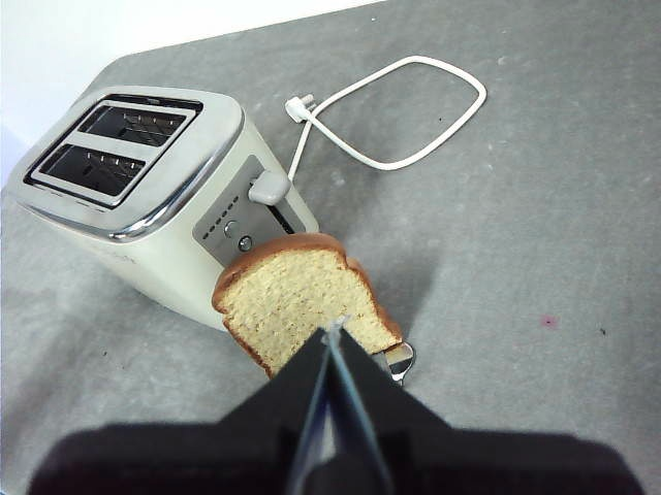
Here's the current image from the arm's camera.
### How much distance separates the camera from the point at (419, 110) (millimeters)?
563 millimeters.

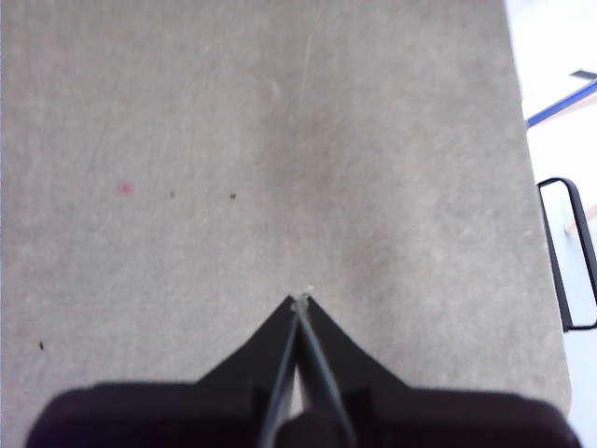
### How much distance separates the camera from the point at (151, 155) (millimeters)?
369 millimeters.

